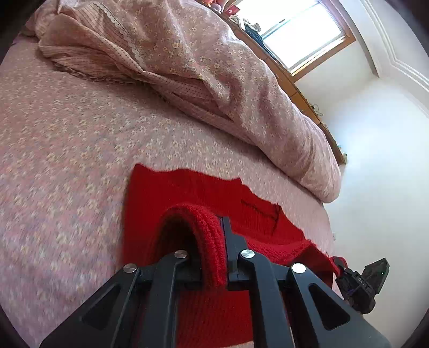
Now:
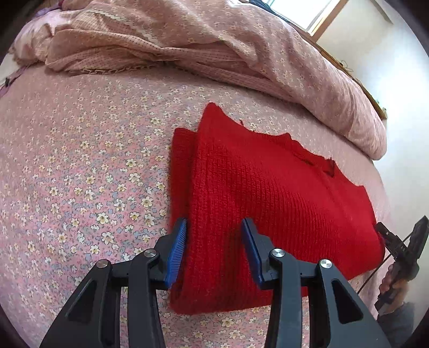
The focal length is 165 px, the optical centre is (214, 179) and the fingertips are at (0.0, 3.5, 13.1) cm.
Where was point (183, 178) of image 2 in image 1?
[138, 211]
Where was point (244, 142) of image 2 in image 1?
[195, 185]
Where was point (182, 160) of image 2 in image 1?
[139, 194]
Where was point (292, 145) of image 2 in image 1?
[241, 190]
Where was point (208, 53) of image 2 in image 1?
[184, 86]
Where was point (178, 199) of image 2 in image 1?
[131, 231]
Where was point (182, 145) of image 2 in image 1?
[140, 179]
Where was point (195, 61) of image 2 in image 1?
[170, 91]
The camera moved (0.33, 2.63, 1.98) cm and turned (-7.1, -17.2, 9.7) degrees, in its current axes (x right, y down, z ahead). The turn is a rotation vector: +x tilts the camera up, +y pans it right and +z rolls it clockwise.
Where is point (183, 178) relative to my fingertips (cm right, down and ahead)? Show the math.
In image 1: (138, 211)
Lens distortion: too large to triangulate
Depth ≈ 15.0 cm
Right of the camera = (x - centre x) × depth / focal length = (183 - 214) × 15.0 / 165 = -2.8 cm
Down from the camera = (y - centre y) × depth / focal length = (178 - 179) × 15.0 / 165 = -0.1 cm
Offset = (right, down, depth) - fingertips = (-2.8, -0.1, 15.0) - (0.0, 3.5, 13.1) = (-2.8, -3.6, 1.9) cm
Would closing now pinch that exact spot? no
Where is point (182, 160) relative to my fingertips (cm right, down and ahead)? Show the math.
In image 1: (139, 194)
Lens distortion: too large to triangulate
Depth ≈ 15.7 cm
Right of the camera = (x - centre x) × depth / focal length = (182 - 214) × 15.7 / 165 = -3.0 cm
Down from the camera = (y - centre y) × depth / focal length = (160 - 179) × 15.7 / 165 = -1.8 cm
Offset = (right, down, depth) - fingertips = (-3.0, -1.8, 15.7) - (0.0, 3.5, 13.1) = (-3.0, -5.3, 2.6) cm
Would closing now pinch that exact spot? no
